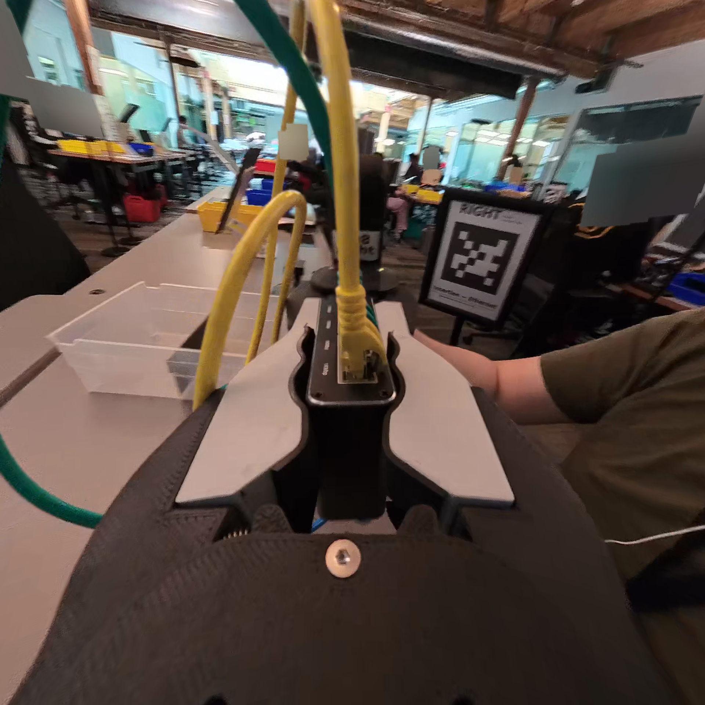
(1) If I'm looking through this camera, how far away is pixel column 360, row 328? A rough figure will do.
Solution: 9 cm
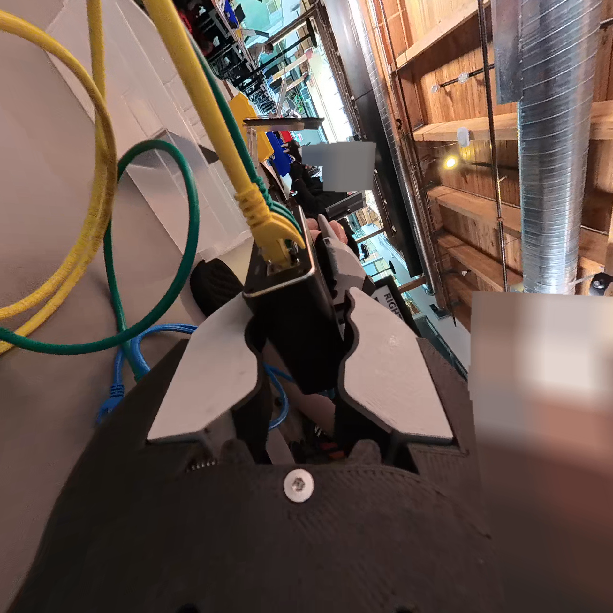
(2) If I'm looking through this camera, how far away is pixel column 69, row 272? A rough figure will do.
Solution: 16 cm
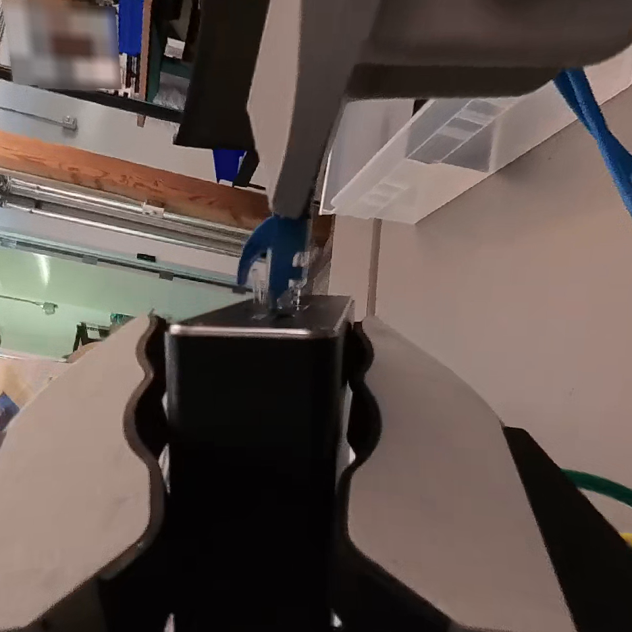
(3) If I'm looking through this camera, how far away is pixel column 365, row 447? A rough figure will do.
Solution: 10 cm
